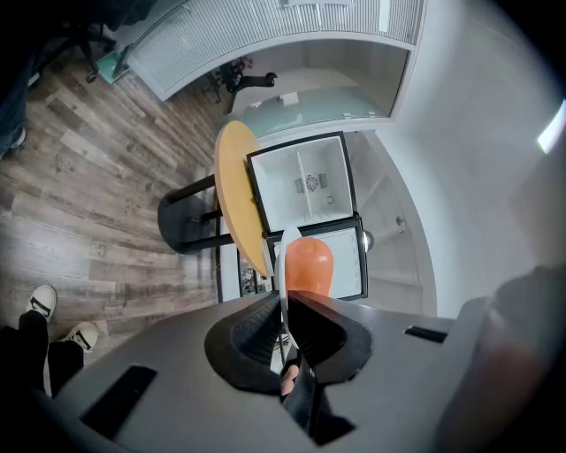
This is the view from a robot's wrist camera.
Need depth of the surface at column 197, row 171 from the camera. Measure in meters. 1.189m, roughly.
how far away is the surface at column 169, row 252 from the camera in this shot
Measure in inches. 30.4in from the camera.
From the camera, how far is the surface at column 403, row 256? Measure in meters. Roughly 2.637m from the viewpoint.
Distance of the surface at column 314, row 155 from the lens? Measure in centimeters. It's about 71.9cm away.
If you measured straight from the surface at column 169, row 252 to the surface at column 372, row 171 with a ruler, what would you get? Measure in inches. Roughly 151.0in in a straight line.
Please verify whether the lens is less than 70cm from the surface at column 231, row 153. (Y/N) Y.
